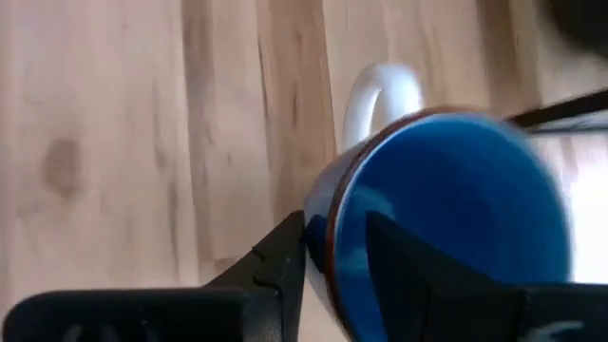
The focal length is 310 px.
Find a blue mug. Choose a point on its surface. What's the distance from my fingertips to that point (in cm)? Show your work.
Where the fingertips would meet: at (340, 225), depth ≈ 10.9 cm
Blue mug: at (448, 172), depth ≈ 12.0 cm
Forward = object depth - fingertip depth = 12.0 - 10.9 = 1.1 cm
Right of the fingertips ≈ 4.3 cm
Down from the fingertips ≈ -1.9 cm
Distance = √(forward² + right² + down²) = √(1.1² + 4.3² + (-1.9)²) = 4.8 cm
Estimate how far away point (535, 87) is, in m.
0.18
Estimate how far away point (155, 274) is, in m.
0.17
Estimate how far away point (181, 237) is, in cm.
17.2
